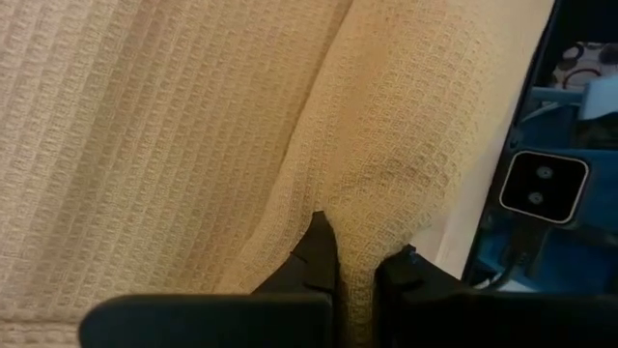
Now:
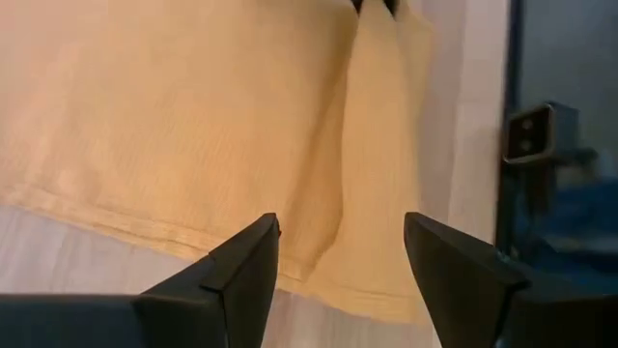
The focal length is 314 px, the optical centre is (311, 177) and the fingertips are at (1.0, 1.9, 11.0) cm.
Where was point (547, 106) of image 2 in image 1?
[580, 163]
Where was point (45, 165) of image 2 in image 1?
out of view
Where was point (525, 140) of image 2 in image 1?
[537, 193]
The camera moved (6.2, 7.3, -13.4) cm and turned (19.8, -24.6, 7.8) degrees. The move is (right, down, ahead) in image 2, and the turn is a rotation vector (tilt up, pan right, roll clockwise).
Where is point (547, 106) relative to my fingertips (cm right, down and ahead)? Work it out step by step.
In image 1: (580, 163)
Lens distortion: small
Without the rotation = (580, 163) rotated by (-19.8, 24.6, -7.8) degrees = (1009, 226)
Shift in x = 1009 - 547 = 462 px
Pixels from centre = 1009 - 311 = 698 px
Depth = (focal length * move right - pixels from centre * move ahead) / shift = (314 * 6.2 - 698 * (-13.4)) / 462 = (1946.8 - (-9353.2)) / 462 = 11300 / 462 = 24.5 cm
Right of the camera ~ 18.6 cm
Down from the camera ~ -5.6 cm
Offset = (right, down, depth) - fingertips = (18.6, -5.6, 24.5) - (1.0, 1.9, 11.0) = (17.6, -7.5, 13.5) cm
Is that point where the fingertips would close? no
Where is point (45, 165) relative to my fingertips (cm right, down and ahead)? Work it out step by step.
In image 1: out of view, so can't triangulate
Depth ~ 21.5 cm
Right of the camera ~ -18.5 cm
Down from the camera ~ -0.8 cm
Offset = (right, down, depth) - fingertips = (-18.5, -0.8, 21.5) - (1.0, 1.9, 11.0) = (-19.5, -2.7, 10.5) cm
Is that point where the fingertips would close? no
